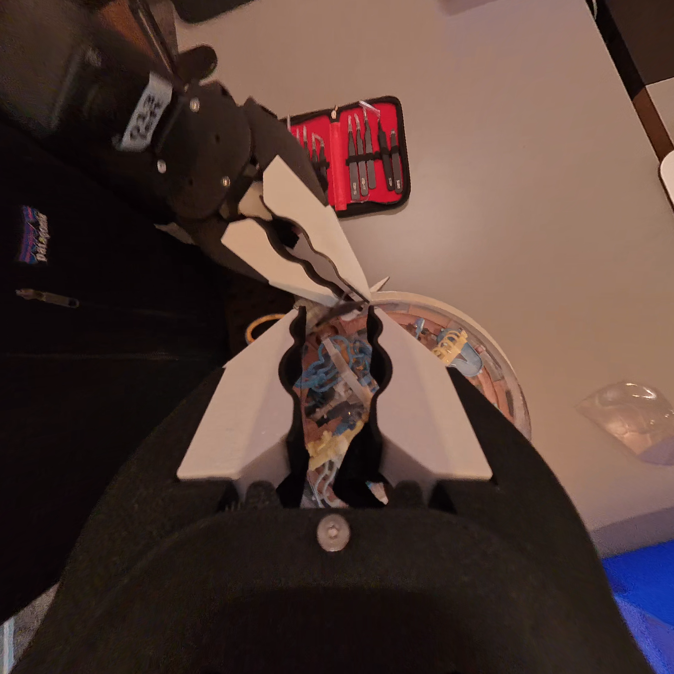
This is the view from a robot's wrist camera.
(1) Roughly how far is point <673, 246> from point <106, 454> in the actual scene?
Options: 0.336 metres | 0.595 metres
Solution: 0.595 metres
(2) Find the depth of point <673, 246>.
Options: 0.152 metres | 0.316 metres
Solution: 0.316 metres
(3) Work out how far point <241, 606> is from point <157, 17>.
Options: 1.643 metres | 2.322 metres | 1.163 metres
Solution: 1.163 metres
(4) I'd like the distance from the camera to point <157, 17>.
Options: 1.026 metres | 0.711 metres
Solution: 0.711 metres
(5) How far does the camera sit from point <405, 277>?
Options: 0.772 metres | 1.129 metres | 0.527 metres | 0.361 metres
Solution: 0.361 metres
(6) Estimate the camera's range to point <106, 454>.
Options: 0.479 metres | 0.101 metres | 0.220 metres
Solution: 0.220 metres
